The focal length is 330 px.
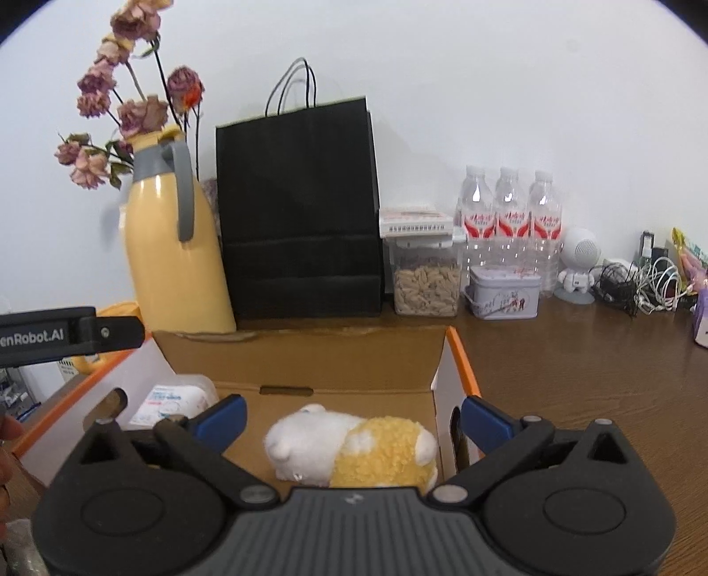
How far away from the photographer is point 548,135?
0.451 metres

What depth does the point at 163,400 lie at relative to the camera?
0.249 meters

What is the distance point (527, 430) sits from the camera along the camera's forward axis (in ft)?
0.258

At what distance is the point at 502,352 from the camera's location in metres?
0.374

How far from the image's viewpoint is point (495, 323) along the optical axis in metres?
0.447

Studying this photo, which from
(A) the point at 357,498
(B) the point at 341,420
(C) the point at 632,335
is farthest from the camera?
(C) the point at 632,335

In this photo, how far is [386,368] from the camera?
1.019 ft

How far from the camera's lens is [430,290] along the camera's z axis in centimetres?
46.7

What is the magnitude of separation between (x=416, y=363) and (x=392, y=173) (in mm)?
370

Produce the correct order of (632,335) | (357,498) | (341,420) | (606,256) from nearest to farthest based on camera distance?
(357,498)
(341,420)
(632,335)
(606,256)

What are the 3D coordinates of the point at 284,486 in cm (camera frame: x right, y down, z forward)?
(-5.2, 12.3, 21.7)

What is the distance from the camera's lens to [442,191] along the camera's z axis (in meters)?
0.530

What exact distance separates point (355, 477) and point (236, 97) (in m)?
0.646

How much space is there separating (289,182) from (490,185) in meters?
0.335

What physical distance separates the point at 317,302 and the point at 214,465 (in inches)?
17.74

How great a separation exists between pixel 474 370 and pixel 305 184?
342mm

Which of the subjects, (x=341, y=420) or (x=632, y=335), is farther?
(x=632, y=335)

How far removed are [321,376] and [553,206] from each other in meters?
0.464

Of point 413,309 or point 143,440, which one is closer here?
point 143,440

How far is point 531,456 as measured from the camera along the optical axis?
0.226 feet

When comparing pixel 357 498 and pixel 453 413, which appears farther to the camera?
pixel 453 413

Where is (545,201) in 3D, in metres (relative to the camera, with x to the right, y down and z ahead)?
(0.322, -0.200, 0.464)

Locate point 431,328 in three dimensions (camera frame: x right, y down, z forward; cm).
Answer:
(6.7, 0.8, 28.8)
